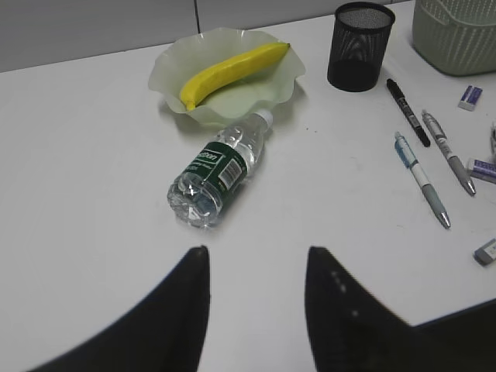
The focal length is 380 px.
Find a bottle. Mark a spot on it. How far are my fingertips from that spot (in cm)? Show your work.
Where the fingertips would meet: at (257, 283), depth ≈ 12.0 cm
Bottle: at (220, 170), depth ≈ 39.2 cm
Forward = object depth − fingertip depth = 39.2 − 12.0 = 27.2 cm
Right of the fingertips ≈ -3.2 cm
Down from the fingertips ≈ -3.6 cm
Distance = √(forward² + right² + down²) = √(27.2² + (-3.2)² + (-3.6)²) = 27.6 cm
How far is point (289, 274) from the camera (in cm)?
37.5
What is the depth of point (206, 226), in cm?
41.5
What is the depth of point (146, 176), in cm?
47.0
